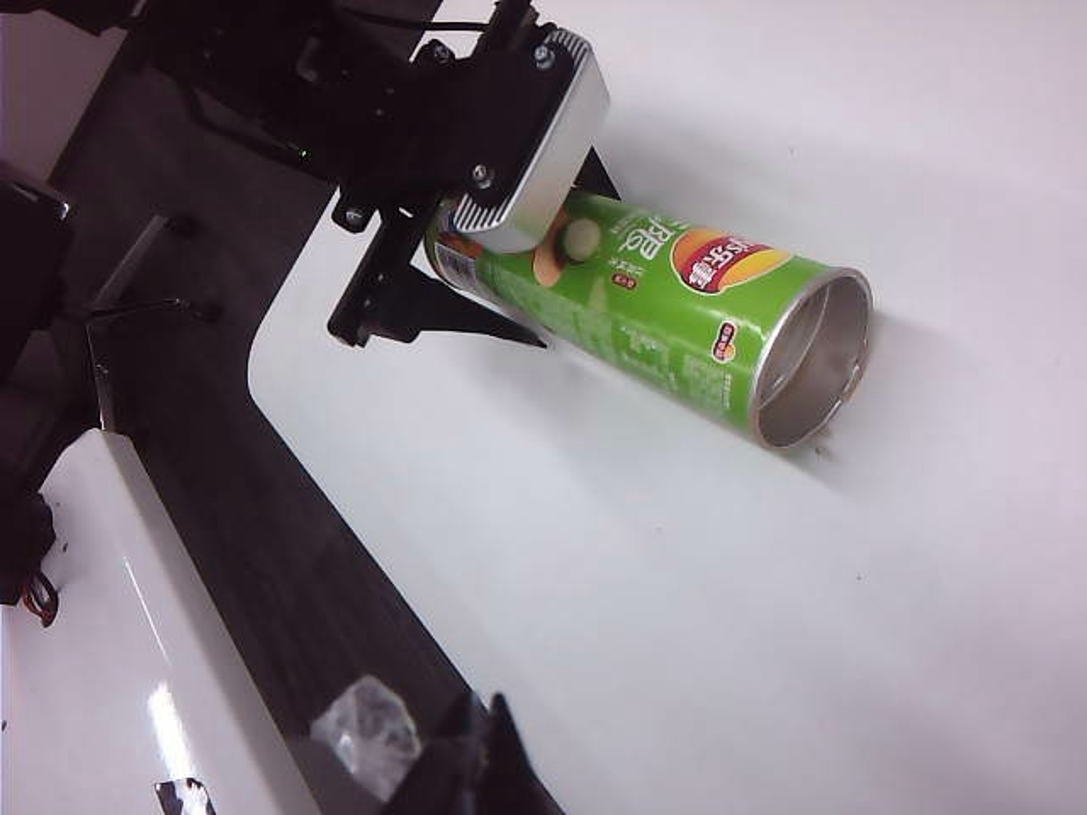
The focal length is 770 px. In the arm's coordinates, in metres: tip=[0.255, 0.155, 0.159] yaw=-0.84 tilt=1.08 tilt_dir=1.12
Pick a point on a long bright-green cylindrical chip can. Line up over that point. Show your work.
Long bright-green cylindrical chip can: at (654, 304)
Going straight down, the gripper lands at: (906, 734)
Offset right in the picture ≈ -0.046 m
Offset up in the picture ≈ 0.139 m
Picture right, in the arm's axes = (cos(yaw), sin(yaw)) = (cos(-0.84), sin(-0.84)) = (0.667, -0.745)
Picture up, in the arm's axes = (-sin(yaw), cos(yaw)) = (0.745, 0.667)
Move = offset right × picture right + offset up × picture up = -0.046 × (0.667, -0.745) + 0.139 × (0.745, 0.667) = (0.073, 0.127) m
Goal = tip + move = (0.255, 0.155) + (0.073, 0.127) = (0.328, 0.282) m
Length of the move = √(0.073² + 0.127²) = 0.146 m
Lined up before moving (within 0.02 m)? 0.146 ≥ 0.02, so no
